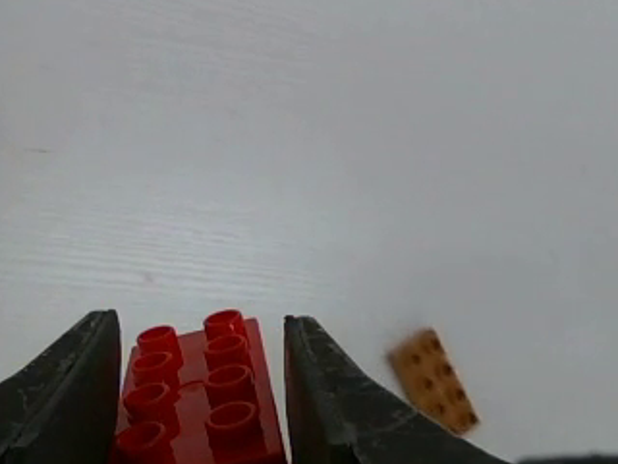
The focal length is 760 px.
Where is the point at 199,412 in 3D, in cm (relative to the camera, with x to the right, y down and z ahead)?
(-2.0, 3.3, 13.6)

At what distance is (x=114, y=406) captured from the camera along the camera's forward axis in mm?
134

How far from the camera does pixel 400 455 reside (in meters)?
0.080

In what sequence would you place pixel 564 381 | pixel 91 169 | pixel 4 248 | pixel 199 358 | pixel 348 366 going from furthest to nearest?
pixel 564 381 > pixel 91 169 > pixel 4 248 > pixel 199 358 > pixel 348 366

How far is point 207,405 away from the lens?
139mm

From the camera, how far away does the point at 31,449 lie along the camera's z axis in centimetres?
8.0

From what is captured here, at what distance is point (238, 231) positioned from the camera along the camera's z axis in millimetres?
403

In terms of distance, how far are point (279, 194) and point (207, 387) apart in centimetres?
28.4

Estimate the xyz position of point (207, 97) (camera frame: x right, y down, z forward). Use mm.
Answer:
(-56, -73, 409)

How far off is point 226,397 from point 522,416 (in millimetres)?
376

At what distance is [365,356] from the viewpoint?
429 mm

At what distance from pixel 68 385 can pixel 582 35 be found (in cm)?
53.9

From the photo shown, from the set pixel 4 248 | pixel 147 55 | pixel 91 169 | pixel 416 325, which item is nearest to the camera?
pixel 4 248

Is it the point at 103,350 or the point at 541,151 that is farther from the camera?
the point at 541,151

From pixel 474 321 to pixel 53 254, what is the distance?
255mm

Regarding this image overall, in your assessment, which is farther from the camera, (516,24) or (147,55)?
(516,24)

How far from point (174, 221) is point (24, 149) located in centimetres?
8.3

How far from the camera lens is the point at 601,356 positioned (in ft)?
1.695

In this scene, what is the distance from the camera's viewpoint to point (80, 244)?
36.0cm

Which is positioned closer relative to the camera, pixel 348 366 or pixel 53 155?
pixel 348 366

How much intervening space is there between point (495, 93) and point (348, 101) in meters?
0.115

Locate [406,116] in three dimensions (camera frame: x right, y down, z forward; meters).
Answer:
(0.058, -0.070, 0.472)

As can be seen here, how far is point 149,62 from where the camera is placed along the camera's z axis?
0.395 metres
